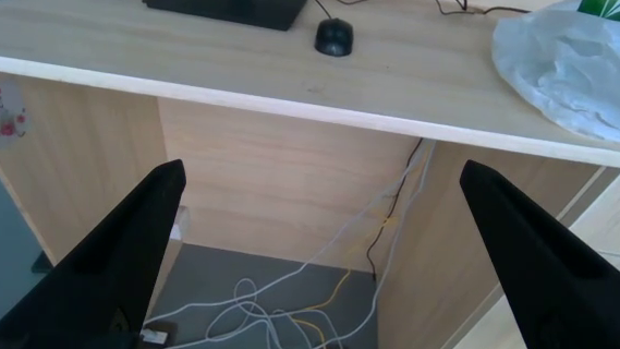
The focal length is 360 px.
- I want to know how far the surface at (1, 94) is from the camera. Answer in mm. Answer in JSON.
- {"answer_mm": 464}
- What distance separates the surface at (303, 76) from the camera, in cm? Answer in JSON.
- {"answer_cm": 40.2}
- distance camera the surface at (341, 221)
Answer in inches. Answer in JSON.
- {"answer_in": 43.9}
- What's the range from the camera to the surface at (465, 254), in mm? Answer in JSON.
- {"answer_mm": 660}
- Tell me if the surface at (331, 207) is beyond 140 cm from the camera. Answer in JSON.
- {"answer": false}
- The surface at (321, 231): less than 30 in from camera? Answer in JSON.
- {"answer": false}
